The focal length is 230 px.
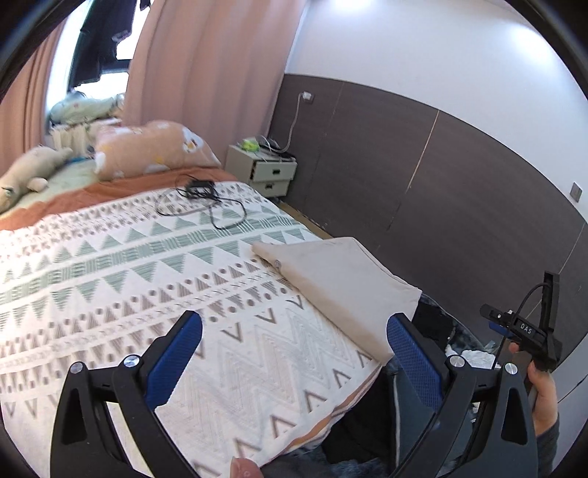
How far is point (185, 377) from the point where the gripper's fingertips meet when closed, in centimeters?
29.0

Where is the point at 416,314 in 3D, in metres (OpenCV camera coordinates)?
(0.696, 0.374, 1.095)

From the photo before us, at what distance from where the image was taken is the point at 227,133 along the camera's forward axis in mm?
1599

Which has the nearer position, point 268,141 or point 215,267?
point 215,267

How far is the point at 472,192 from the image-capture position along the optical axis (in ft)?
3.05

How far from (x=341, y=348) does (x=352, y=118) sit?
1451 millimetres

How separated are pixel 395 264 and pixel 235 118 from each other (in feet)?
5.32

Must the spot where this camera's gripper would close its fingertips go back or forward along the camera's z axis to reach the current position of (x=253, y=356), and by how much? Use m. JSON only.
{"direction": "forward", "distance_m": 0.231}

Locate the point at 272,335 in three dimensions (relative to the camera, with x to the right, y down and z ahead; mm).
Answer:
(-36, 167, 409)

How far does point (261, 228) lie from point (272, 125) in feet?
4.89

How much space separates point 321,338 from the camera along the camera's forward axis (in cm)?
43.4

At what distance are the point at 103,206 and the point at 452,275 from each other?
1.74 meters

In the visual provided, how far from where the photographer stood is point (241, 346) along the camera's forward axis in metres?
0.37

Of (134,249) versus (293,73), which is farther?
(293,73)

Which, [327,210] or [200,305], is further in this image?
[327,210]

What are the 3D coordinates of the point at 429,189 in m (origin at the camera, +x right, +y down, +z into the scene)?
(0.804, -0.342, 1.115)

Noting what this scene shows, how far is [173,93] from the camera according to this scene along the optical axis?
44.06 inches

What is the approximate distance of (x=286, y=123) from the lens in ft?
5.58

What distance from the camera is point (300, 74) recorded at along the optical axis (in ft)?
4.86

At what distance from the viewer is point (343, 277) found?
54.8 centimetres

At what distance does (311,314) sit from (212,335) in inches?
8.39

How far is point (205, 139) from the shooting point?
1.50m

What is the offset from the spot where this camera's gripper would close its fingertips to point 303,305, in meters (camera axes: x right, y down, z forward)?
(0.026, 0.093, 0.360)

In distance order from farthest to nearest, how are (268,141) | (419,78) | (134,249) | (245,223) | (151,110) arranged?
(268,141) → (151,110) → (419,78) → (245,223) → (134,249)

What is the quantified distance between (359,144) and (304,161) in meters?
0.48

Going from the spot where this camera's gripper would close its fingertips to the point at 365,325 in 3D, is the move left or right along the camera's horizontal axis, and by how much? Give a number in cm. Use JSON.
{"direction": "right", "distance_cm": 15.6}

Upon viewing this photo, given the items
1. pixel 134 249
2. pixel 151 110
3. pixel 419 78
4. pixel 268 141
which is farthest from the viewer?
pixel 268 141
